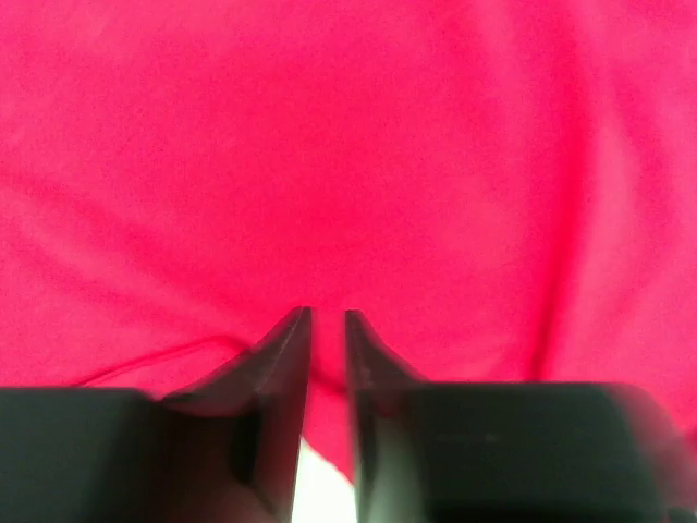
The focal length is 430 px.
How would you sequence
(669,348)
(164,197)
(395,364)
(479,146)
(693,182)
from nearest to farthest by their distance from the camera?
(395,364) < (164,197) < (479,146) < (693,182) < (669,348)

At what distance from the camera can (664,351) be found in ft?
0.938

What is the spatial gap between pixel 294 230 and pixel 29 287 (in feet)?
0.399

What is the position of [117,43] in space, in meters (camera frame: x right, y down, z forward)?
(-0.089, -0.088, 0.165)

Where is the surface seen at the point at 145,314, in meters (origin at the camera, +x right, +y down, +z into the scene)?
(-0.096, 0.022, 0.205)

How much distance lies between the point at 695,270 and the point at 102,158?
335mm

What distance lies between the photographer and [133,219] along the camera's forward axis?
0.188 m

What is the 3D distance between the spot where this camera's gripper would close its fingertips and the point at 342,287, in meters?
0.073

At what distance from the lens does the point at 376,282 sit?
0.738 ft

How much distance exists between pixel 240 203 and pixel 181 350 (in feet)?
0.266

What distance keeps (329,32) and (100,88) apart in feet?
0.316

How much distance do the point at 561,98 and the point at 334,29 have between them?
11.8 cm

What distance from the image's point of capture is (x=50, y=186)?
0.177 meters

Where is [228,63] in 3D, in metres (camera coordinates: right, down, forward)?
(-0.048, -0.085, 0.175)

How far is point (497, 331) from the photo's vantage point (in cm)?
25.1

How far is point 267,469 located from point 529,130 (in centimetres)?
20.7

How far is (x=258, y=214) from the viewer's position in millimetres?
200

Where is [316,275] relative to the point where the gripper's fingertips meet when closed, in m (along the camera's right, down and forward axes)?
(-0.008, -0.014, 0.067)

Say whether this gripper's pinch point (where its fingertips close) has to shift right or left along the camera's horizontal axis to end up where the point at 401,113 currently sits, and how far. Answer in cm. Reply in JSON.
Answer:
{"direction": "right", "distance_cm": 3.2}

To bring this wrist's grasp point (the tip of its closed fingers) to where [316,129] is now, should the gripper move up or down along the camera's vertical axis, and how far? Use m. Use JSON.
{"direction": "up", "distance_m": 0.080}

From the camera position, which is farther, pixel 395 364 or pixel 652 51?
pixel 652 51

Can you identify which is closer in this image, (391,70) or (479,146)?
(391,70)

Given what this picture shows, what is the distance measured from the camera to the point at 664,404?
1.004 feet

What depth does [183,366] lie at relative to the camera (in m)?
0.218

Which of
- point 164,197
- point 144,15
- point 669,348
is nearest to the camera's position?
point 144,15

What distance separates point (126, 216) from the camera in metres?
0.187

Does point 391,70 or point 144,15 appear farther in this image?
point 391,70
